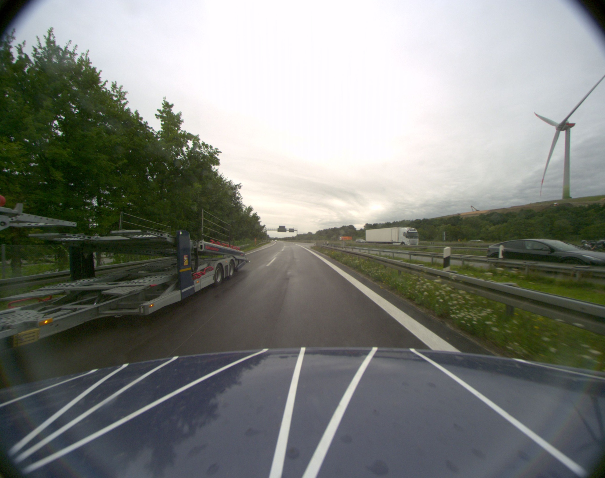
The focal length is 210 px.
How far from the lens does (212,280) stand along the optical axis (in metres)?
6.77

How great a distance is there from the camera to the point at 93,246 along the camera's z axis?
15.5 feet

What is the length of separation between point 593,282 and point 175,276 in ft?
40.5

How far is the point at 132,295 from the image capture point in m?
4.16

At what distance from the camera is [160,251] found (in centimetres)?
670

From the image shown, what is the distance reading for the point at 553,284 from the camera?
7.22 metres

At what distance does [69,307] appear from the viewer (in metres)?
4.78

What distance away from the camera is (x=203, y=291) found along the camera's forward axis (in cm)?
621

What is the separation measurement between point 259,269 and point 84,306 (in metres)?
7.64

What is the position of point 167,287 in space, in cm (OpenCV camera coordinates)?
(-316, 107, 490)

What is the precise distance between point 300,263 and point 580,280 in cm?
1182

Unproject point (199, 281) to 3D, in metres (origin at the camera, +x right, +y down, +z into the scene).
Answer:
(-2.90, 1.13, 5.95)

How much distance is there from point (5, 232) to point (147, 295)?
7.85 feet

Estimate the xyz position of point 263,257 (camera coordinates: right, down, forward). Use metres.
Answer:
(-3.79, 1.52, 20.22)

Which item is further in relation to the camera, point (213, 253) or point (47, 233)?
point (213, 253)

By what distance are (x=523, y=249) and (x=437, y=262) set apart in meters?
4.83

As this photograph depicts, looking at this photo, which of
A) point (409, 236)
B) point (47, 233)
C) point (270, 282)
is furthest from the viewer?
point (409, 236)

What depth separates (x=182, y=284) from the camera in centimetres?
517

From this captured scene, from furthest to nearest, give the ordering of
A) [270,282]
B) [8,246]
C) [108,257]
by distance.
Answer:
[270,282], [108,257], [8,246]

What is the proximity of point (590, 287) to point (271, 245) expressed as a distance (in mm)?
52923

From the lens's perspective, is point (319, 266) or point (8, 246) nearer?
point (8, 246)

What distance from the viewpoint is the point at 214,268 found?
7201 mm

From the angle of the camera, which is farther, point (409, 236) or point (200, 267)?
point (409, 236)
